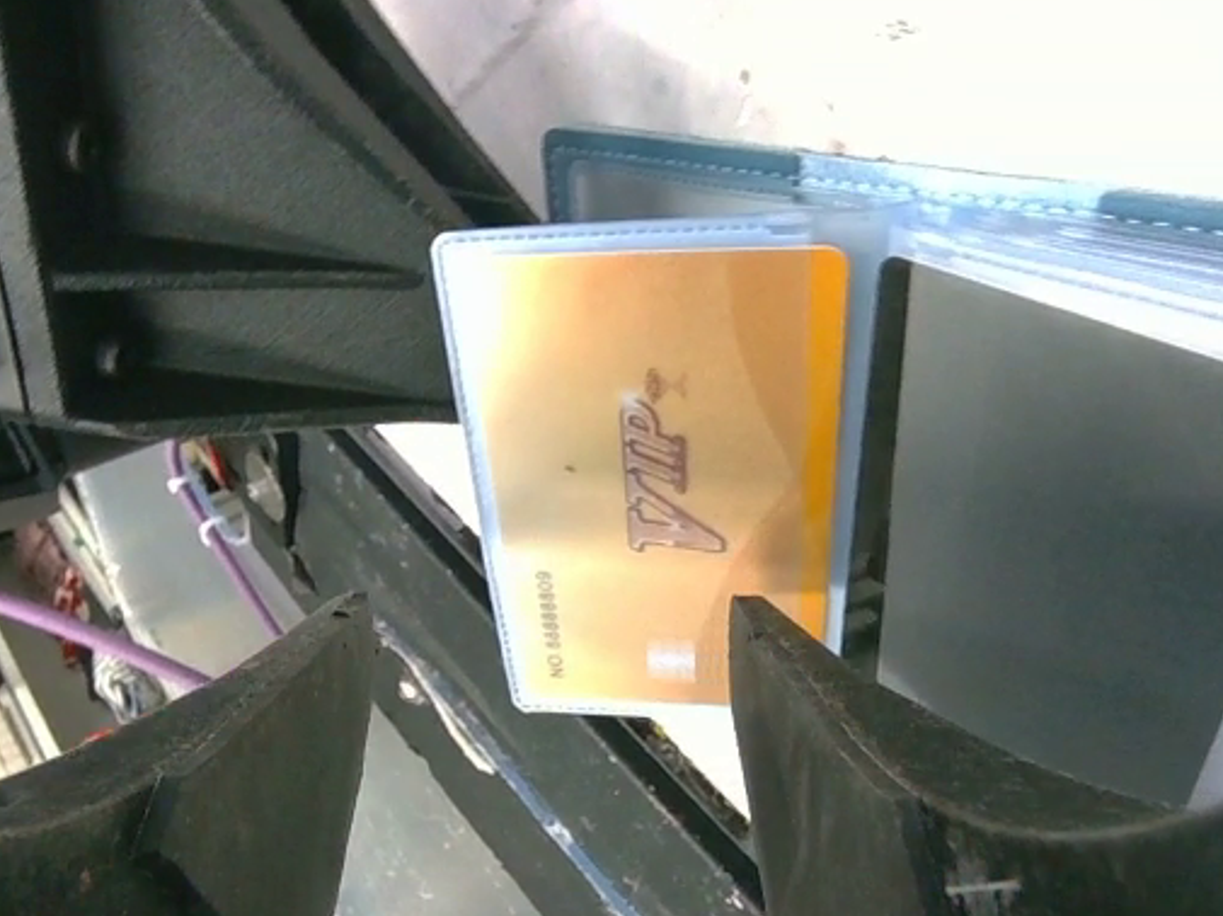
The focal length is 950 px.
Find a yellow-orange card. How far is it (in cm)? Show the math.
Position in the image: (652, 393)
Edges: (479, 478), (835, 480)
Apparent size = √((835 - 479)² + (480 - 478)²) = 356 px
Real size ≈ 5.6 cm
Distance = focal length · real size / apparent size = 950 · 5.6 / 356 = 14.9 cm
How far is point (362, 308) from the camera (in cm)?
14.2
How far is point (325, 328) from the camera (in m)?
0.14
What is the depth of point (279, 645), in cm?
12.1
